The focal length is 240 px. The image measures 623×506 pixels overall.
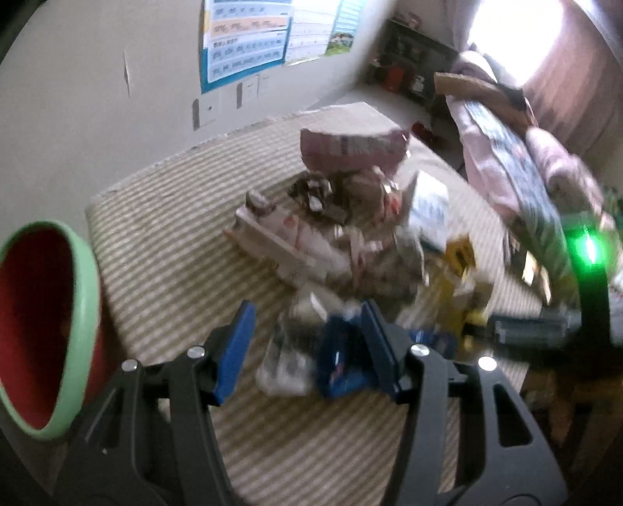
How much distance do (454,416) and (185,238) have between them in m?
0.317

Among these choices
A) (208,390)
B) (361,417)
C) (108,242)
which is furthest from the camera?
(108,242)

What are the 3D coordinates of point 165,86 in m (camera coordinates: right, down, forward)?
(-0.304, -0.334, 0.354)

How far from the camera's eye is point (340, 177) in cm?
26.2

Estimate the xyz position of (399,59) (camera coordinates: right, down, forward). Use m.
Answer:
(0.852, -1.760, 1.659)

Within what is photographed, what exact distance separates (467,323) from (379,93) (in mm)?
2204

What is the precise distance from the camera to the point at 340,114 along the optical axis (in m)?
0.391

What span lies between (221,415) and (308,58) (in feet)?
3.764

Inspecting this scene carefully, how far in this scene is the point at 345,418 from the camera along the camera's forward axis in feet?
0.495

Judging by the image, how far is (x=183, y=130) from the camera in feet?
1.607

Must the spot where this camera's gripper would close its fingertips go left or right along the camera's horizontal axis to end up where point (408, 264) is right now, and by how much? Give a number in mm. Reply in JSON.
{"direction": "right", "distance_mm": 72}

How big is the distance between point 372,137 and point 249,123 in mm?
652

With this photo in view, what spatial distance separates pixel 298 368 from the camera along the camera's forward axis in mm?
138

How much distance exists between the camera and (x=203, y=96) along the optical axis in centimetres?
47.7

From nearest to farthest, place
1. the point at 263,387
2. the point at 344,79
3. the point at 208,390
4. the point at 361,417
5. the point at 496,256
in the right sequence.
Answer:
the point at 208,390, the point at 263,387, the point at 361,417, the point at 496,256, the point at 344,79

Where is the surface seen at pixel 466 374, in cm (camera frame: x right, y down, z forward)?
(5.7, 4.7, 6.4)

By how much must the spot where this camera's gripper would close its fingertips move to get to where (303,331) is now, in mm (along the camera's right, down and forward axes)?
(-4, 22, 20)

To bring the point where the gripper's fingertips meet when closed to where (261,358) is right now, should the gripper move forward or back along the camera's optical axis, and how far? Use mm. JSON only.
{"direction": "forward", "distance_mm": 35}

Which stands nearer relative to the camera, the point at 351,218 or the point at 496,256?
the point at 351,218

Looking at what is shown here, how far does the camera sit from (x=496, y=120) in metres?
0.757

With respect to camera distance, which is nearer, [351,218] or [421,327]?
[421,327]

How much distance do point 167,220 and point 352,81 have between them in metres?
1.892

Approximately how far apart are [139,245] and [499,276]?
1.476 ft

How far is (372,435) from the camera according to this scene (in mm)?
145

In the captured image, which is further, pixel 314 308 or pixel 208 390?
pixel 314 308

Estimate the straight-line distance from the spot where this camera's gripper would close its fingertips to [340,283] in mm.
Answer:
61

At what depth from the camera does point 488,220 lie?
1.095 feet
